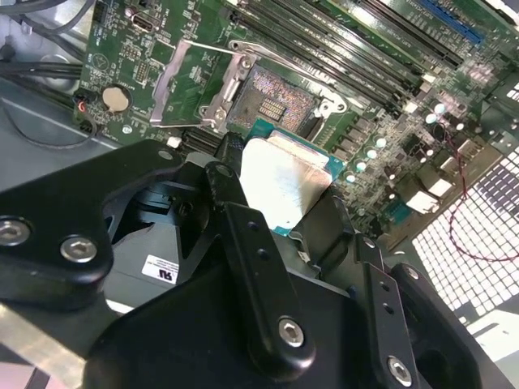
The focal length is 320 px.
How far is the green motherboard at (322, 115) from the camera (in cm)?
26.0
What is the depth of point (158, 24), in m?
0.22
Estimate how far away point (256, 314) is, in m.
0.06
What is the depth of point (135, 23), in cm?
21.3
